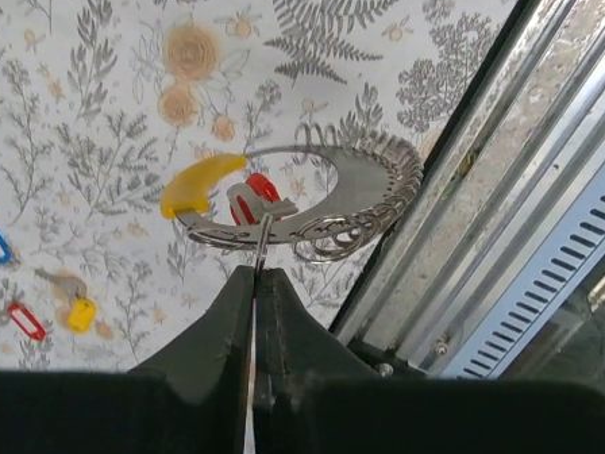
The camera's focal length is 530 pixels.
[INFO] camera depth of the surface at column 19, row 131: 41 cm
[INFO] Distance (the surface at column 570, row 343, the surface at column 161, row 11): 39 cm
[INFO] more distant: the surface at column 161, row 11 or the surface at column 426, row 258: the surface at column 426, row 258
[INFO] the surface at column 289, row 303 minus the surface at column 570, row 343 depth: -31 cm
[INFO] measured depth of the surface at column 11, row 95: 40 cm
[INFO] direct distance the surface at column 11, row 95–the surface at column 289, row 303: 39 cm
